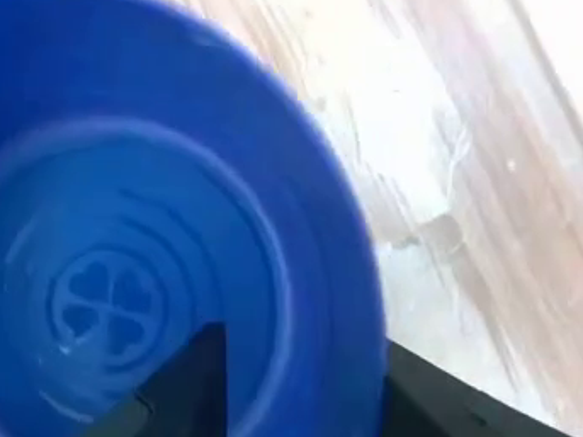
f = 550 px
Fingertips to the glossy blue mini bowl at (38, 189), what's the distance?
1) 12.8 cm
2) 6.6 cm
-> 2
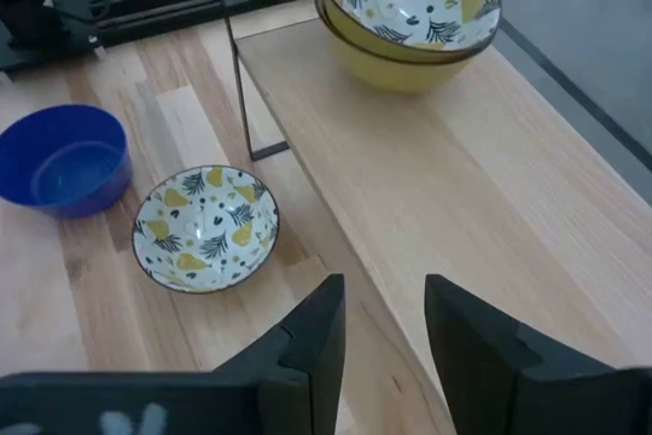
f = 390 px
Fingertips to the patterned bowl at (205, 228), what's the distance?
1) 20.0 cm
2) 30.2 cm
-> 2
